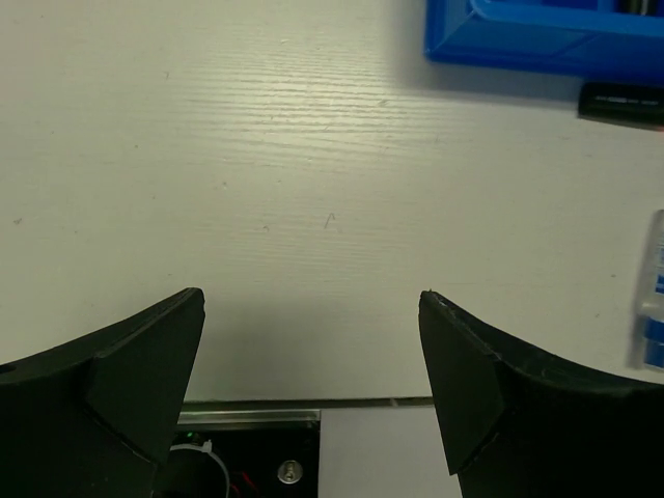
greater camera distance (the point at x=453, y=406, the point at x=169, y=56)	the point at x=169, y=56
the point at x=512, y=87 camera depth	30.2cm
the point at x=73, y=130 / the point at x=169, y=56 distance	8.3cm
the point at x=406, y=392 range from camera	32.8cm
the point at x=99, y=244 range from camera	28.8cm
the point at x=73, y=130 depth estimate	27.6cm
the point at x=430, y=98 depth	29.7cm
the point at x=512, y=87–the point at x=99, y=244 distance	32.3cm
